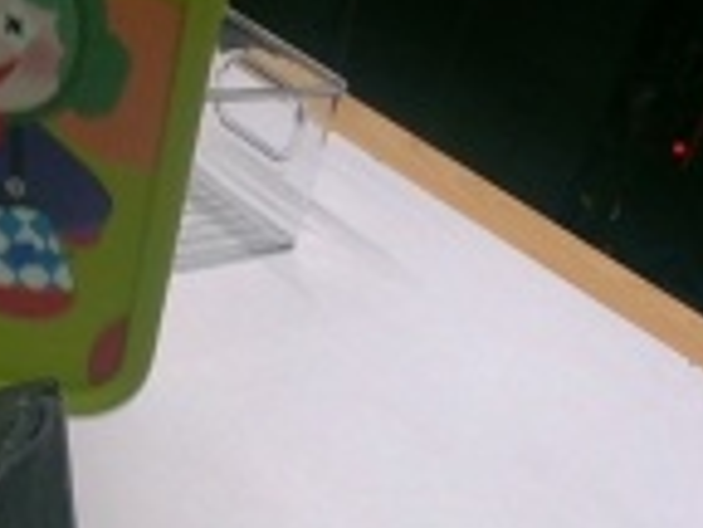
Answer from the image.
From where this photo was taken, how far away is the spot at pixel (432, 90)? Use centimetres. 160.6
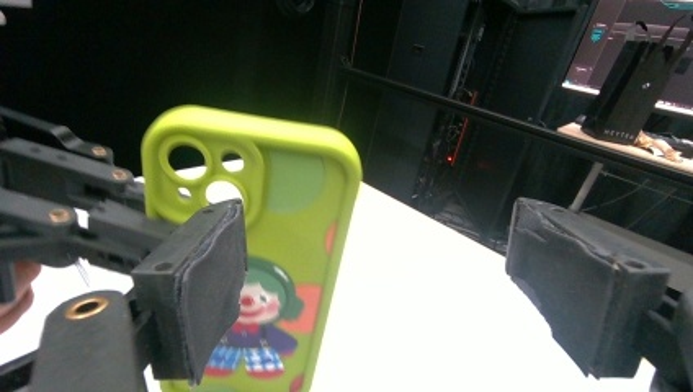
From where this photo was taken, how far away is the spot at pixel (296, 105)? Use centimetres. 143.7
